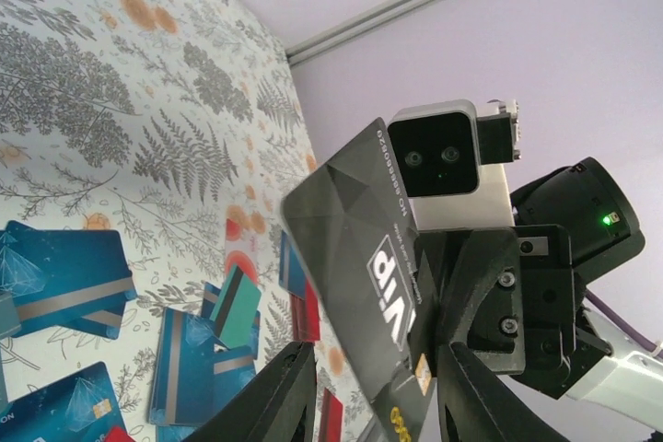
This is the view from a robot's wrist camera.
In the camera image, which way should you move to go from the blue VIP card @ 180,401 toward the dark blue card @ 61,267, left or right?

Left

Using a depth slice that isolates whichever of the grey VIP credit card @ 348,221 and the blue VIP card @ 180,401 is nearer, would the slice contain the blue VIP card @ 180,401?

No

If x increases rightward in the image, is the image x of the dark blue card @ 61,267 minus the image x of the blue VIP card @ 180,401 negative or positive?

Negative

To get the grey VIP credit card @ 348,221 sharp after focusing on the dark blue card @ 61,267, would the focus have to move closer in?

Yes

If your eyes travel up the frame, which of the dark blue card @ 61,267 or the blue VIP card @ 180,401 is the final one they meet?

The dark blue card

